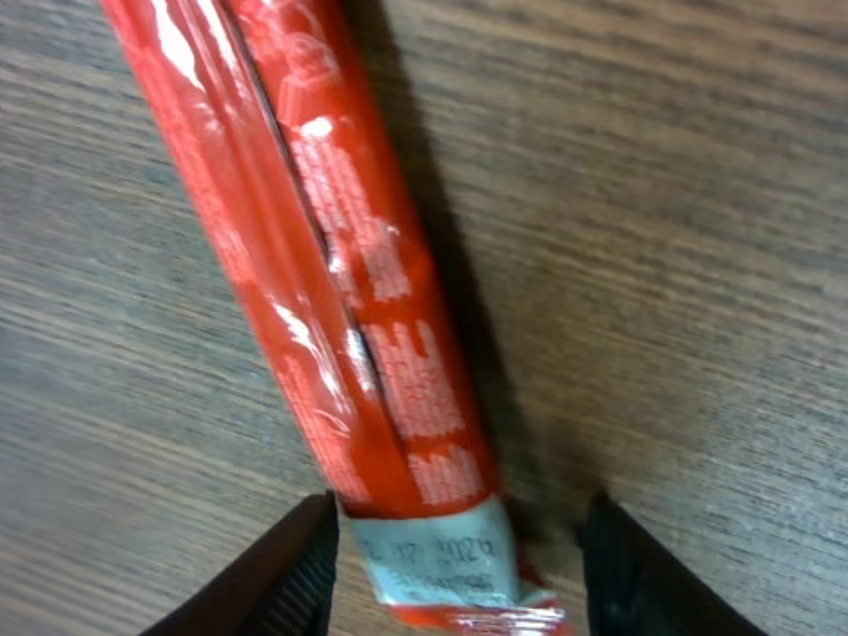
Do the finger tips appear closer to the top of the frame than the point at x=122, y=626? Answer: yes
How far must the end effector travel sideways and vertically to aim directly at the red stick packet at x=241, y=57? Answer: 1.0 inches left; 2.7 inches up
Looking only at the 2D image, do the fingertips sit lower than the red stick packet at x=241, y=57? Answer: yes
